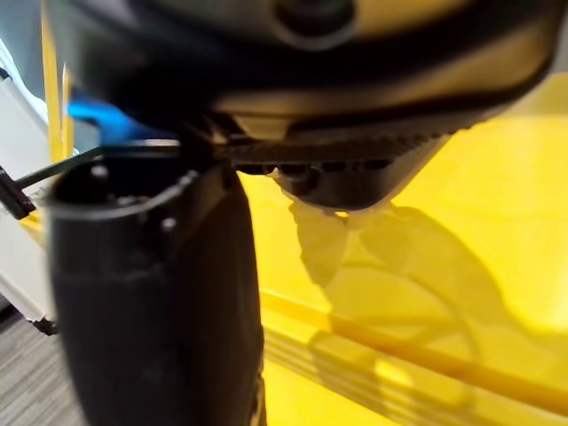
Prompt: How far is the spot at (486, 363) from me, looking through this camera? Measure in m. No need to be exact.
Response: Roughly 0.11 m from the viewpoint.

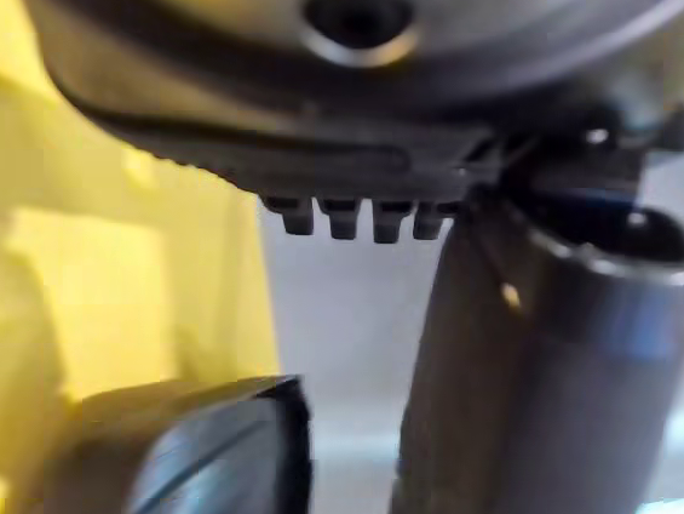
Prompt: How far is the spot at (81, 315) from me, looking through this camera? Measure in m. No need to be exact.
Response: Roughly 0.10 m from the viewpoint.

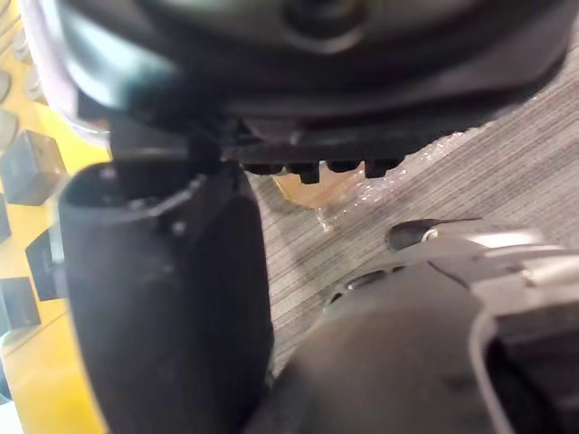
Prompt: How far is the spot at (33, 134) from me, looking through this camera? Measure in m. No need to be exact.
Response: Roughly 0.56 m from the viewpoint.

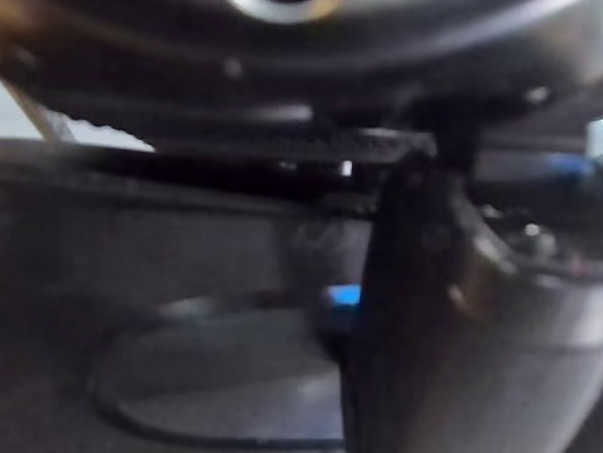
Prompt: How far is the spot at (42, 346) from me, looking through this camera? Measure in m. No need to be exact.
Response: Roughly 0.09 m from the viewpoint.

